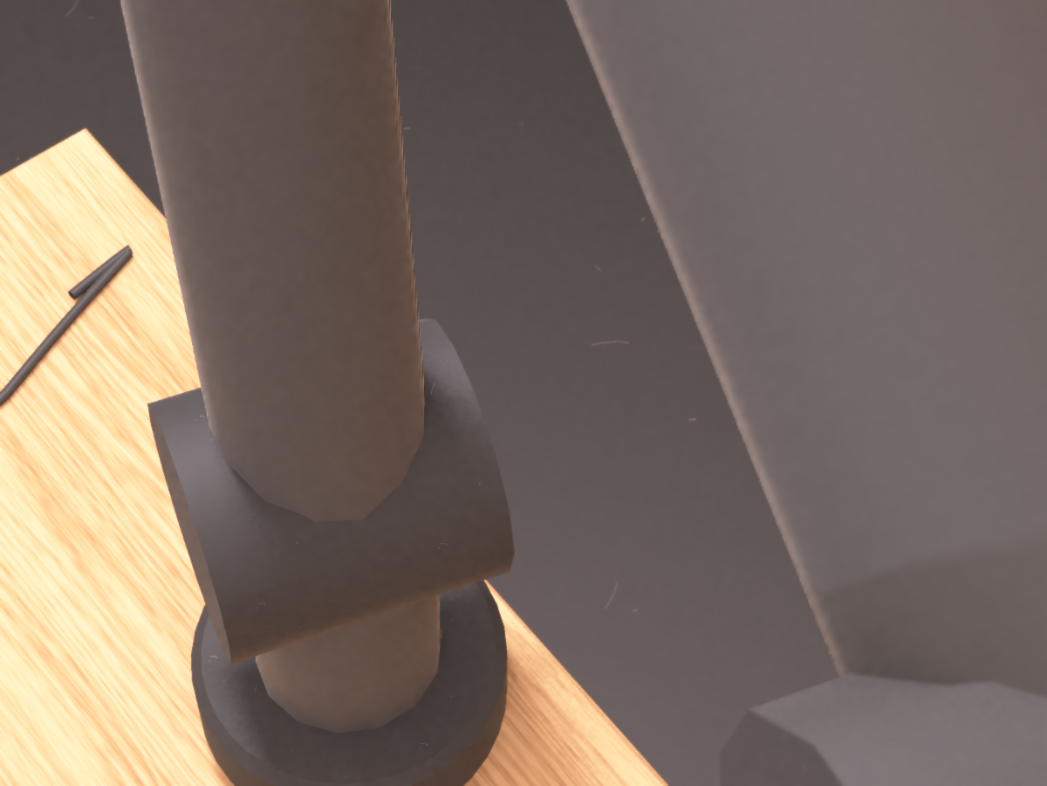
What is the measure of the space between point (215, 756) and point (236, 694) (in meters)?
0.03

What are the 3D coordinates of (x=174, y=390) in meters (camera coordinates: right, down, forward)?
(-0.136, -0.001, 0.945)

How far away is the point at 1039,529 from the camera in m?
0.22

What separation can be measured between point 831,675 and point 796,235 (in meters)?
1.40

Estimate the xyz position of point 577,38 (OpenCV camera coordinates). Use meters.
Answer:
(0.042, -0.279, 1.912)

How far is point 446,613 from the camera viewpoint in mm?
852

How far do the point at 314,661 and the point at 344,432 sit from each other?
129mm

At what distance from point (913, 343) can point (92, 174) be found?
2.666 ft

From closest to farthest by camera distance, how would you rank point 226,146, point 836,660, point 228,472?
point 836,660
point 226,146
point 228,472

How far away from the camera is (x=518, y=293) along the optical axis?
177.6cm

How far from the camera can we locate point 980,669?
22.5 centimetres

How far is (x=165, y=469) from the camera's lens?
76.4cm

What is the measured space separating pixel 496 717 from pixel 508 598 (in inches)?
31.11

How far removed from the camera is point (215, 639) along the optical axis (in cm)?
84.6

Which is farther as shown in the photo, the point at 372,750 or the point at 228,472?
the point at 372,750

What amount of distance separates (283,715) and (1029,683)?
2.055ft

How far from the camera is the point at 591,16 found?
0.25 m

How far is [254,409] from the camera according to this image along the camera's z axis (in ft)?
2.21

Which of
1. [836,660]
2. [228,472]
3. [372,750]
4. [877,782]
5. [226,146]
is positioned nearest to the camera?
[877,782]

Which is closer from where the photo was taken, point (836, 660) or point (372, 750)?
point (836, 660)

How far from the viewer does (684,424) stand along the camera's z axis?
1713 mm

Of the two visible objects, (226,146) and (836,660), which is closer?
(836,660)

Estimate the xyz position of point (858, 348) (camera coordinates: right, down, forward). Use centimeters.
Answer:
(3.1, -0.4, 22.8)
